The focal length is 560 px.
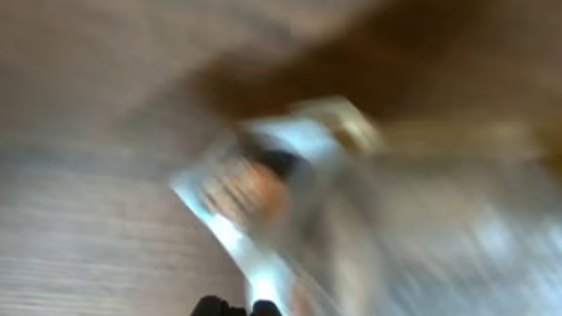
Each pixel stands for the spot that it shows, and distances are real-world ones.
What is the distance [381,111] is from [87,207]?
13.1 centimetres

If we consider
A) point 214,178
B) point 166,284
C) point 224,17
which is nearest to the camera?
point 224,17

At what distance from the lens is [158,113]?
0.217 metres

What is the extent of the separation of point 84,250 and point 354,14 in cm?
15.0

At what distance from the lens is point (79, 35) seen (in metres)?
0.194

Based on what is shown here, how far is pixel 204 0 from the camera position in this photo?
0.203m

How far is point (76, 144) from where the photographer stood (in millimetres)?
211

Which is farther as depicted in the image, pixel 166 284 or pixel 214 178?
pixel 166 284

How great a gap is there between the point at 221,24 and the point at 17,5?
0.239 ft

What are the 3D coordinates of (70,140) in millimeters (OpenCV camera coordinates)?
(-82, -7, 210)

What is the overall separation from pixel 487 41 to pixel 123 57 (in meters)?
0.156

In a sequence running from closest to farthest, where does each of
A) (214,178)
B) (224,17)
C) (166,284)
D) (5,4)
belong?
(5,4) < (224,17) < (214,178) < (166,284)

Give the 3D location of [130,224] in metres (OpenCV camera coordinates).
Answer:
(-0.065, 0.028, 0.235)

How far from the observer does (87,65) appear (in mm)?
200

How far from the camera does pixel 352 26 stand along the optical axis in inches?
8.89

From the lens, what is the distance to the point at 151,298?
254 millimetres

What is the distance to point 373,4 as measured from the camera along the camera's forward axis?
0.224 m

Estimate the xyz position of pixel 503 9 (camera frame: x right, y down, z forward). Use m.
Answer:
(0.095, -0.064, 0.244)

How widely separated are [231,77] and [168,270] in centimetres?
9.4

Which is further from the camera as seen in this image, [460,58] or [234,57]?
[460,58]

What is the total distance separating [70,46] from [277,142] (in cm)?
9.1

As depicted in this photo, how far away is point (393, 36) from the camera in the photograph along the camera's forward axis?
23.4cm
